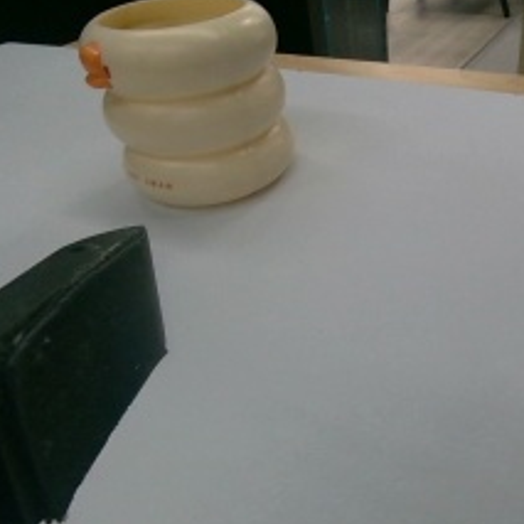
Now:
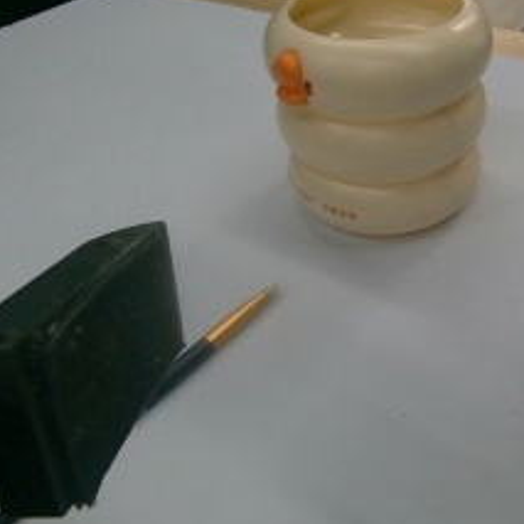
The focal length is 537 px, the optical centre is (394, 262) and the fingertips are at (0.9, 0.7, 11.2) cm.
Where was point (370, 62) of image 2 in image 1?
[166, 47]
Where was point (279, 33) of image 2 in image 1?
[88, 33]
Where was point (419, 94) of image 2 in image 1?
[208, 72]
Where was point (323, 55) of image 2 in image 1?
[124, 45]
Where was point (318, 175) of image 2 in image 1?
[141, 156]
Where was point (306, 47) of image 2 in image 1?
[108, 39]
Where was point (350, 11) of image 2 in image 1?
[168, 23]
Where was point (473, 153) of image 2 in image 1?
[277, 129]
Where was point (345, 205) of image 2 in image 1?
[162, 177]
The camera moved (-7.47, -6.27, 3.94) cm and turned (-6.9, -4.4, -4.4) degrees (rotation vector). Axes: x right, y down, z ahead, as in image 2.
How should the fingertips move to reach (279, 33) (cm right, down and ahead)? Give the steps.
Match in image 1: (88, 33)
Lens distortion: small
With the camera's turn undone = (88, 33) rotated by (6.9, 4.4, 4.4) degrees = (144, -59)
Shift in x = 144 − 279 = -135 px
Pixels from centre = 144 − 394 = -250 px
Depth = (focal length × move right − pixels from centre × move ahead) / shift = (537 × (-7.47) − (-250) × 3.94) / (-135) = (-4011.39 − (-985)) / (-135) = -3026.39 / (-135) = 22.4 cm
Right of the camera = (x − centre x) × depth / focal length = (279 − 394) × 22.4 / 537 = -4.8 cm
Down from the camera = (y − centre y) × depth / focal length = (33 − 262) × 22.4 / 537 = -9.6 cm
Offset = (right, down, depth) − fingertips = (-4.8, -9.6, 22.4) − (0.9, 0.7, 11.2) = (-5.7, -10.3, 11.2) cm
Would the fingertips close on that exact spot? no
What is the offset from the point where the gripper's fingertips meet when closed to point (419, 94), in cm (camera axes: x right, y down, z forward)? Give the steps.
Match in image 1: (208, 72)
Lens distortion: small
With the camera's turn undone = (208, 72) rotated by (6.9, 4.4, 4.4) degrees = (262, -12)
Shift in x = 262 − 419 = -157 px
Pixels from centre = 262 − 394 = -132 px
Depth = (focal length × move right − pixels from centre × move ahead) / shift = (537 × (-7.47) − (-132) × 3.94) / (-157) = (-4011.39 − (-520.08)) / (-157) = -3491.31 / (-157) = 22.2 cm
Right of the camera = (x − centre x) × depth / focal length = (419 − 394) × 22.2 / 537 = 1.0 cm
Down from the camera = (y − centre y) × depth / focal length = (94 − 262) × 22.2 / 537 = -6.9 cm
Offset = (right, down, depth) − fingertips = (1.0, -6.9, 22.2) − (0.9, 0.7, 11.2) = (0.1, -7.6, 11.0) cm
Would the fingertips close on that exact spot? no
